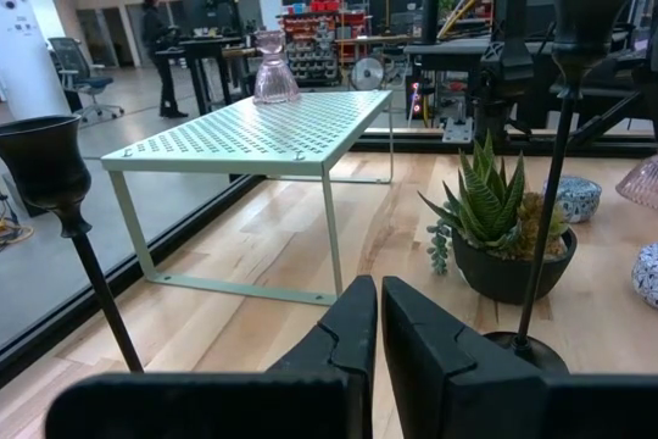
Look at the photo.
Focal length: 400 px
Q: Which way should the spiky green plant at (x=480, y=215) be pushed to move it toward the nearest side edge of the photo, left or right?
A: right
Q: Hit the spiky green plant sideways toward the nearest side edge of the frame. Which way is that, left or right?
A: right
